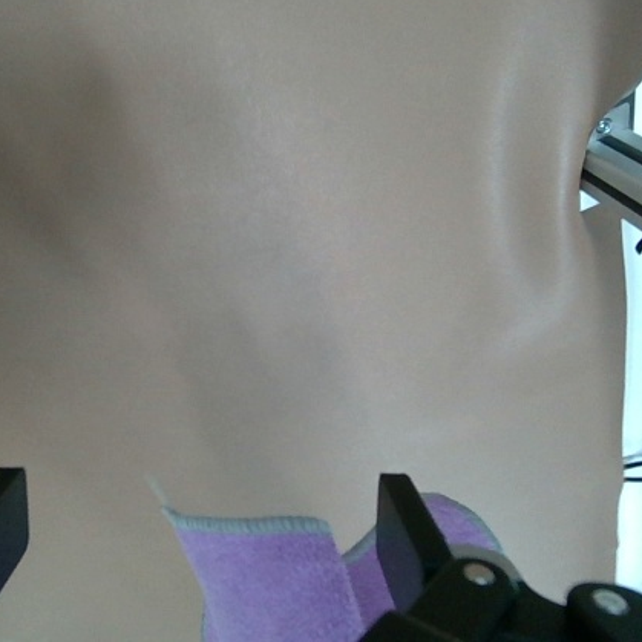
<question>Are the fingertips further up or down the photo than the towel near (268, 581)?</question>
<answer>up</answer>
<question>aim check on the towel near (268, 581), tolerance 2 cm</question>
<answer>no</answer>
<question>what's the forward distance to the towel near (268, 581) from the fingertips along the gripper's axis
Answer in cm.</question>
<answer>2.3</answer>
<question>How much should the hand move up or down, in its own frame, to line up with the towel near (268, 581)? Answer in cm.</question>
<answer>3.7 down</answer>
